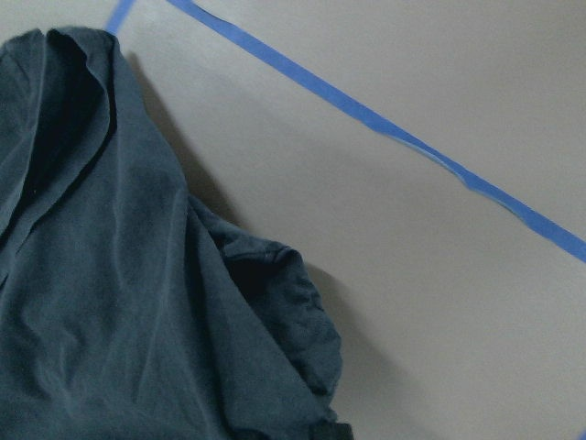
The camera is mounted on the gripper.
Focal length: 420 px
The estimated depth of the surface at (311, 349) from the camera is 20.1 cm.
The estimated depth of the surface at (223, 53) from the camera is 27.3 cm.
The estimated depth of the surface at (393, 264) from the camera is 25.8 cm.
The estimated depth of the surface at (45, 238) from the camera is 26.1 cm.
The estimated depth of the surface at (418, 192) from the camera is 25.4 cm.
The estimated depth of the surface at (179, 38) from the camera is 27.8 cm.
